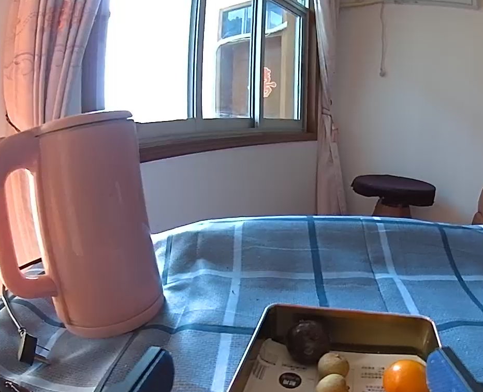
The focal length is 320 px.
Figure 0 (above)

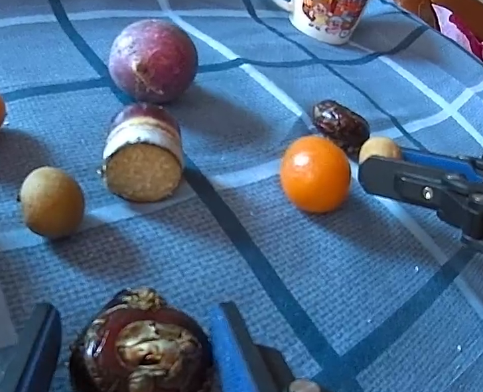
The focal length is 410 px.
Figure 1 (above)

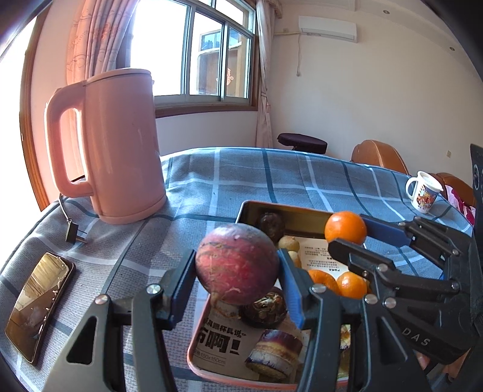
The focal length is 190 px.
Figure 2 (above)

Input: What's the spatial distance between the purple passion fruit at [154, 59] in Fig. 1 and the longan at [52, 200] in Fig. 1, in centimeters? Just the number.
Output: 11
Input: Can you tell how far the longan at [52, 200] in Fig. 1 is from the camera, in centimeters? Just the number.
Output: 14
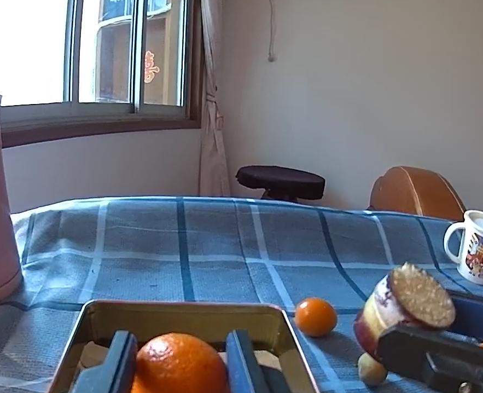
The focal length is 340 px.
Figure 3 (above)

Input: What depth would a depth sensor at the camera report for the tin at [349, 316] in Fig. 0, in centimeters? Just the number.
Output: 25
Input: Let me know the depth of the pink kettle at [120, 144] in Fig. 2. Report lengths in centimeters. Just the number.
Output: 21
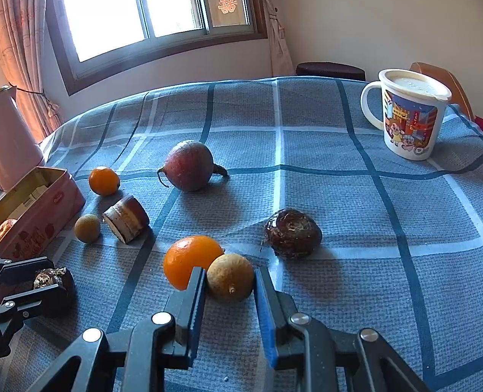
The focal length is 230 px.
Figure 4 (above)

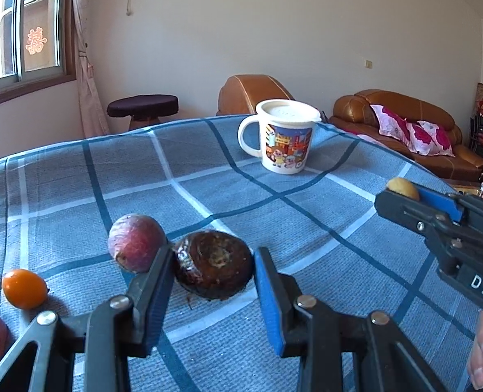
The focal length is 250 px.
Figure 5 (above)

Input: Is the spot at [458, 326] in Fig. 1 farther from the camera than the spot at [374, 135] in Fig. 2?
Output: no
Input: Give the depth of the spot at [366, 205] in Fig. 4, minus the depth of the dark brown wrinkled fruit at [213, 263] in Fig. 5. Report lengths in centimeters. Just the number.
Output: 8
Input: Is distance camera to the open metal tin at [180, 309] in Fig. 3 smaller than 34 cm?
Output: yes
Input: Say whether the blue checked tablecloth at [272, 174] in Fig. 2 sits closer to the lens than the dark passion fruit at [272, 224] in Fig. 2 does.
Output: no
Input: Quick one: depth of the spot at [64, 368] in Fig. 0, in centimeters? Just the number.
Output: 24
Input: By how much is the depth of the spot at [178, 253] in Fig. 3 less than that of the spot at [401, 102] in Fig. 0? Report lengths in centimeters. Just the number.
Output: 188
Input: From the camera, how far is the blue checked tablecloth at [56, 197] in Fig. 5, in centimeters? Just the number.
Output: 26
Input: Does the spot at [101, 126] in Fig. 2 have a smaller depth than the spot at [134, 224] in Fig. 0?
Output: yes
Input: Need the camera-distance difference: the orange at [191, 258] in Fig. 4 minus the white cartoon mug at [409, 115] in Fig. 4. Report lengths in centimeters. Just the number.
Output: -7
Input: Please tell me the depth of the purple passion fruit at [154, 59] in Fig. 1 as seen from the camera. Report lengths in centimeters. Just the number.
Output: 21
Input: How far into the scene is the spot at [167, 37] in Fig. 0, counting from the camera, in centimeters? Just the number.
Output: 134
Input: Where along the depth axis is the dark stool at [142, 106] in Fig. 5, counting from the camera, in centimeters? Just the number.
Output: 175
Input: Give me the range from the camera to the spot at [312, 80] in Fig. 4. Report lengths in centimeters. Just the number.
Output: 33
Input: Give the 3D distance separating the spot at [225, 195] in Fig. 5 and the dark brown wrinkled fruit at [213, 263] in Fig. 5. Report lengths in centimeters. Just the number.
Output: 22
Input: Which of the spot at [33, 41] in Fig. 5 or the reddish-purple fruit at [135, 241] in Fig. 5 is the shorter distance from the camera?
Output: reddish-purple fruit at [135, 241] in Fig. 5
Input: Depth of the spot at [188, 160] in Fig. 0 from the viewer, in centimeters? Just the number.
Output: 142
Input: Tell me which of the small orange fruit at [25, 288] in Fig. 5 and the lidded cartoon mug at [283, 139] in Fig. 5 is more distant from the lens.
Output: lidded cartoon mug
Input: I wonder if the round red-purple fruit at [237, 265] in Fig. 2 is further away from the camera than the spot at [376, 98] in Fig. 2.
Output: no
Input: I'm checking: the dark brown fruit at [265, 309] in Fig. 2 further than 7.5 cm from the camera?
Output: yes
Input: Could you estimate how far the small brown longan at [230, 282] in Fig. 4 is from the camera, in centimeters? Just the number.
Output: 11
